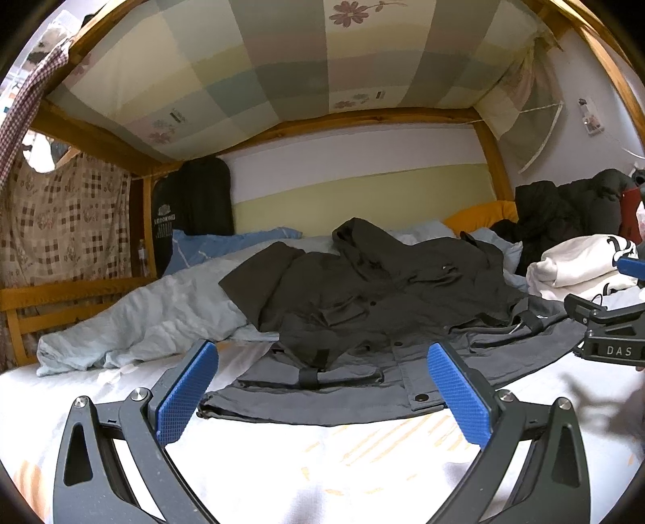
distance from camera to the surface at (281, 373), in cm?
31.5 cm.

Could you work out the distance between the surface at (221, 267) and the surface at (192, 242), in cm?
47.2 cm.

What's the depth to the surface at (263, 384), in cm?
30.7 cm.

Please estimate how far the surface at (261, 86) lies from the surface at (281, 373). [cm]
90.7 cm.

What's the depth of the surface at (530, 319) in this frame, in cm?
25.5 cm.

How far away from the viewer does the surface at (142, 213) sit, in cm?
115.9 cm.

Is the surface at (192, 242) nearer to the camera than the surface at (261, 86), or the other way round?
The surface at (261, 86).

